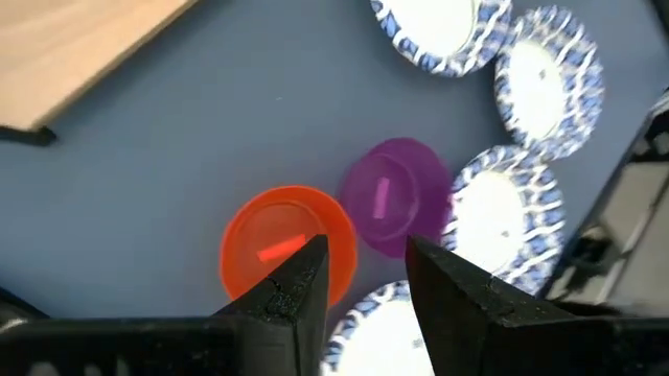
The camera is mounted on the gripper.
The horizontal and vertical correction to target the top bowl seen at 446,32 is 117 mm right and 96 mm up.
